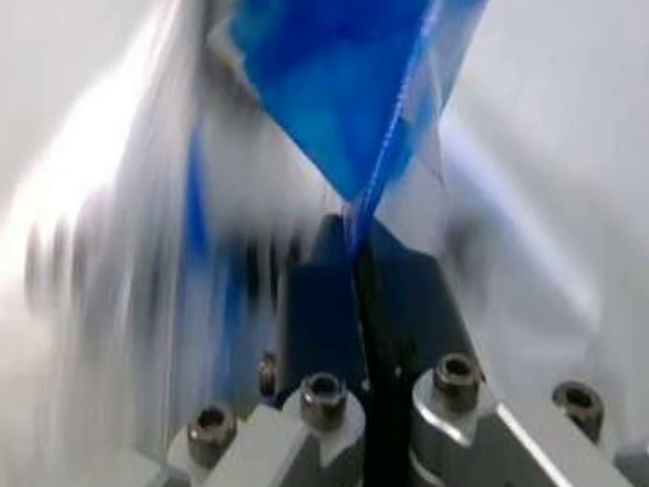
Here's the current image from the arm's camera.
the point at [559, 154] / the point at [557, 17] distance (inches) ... 2
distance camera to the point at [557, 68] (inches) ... 10
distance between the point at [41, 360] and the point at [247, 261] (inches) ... 4
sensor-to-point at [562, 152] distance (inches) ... 10
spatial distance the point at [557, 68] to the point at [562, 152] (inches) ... 1
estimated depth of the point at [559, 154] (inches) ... 10
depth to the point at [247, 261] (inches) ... 11
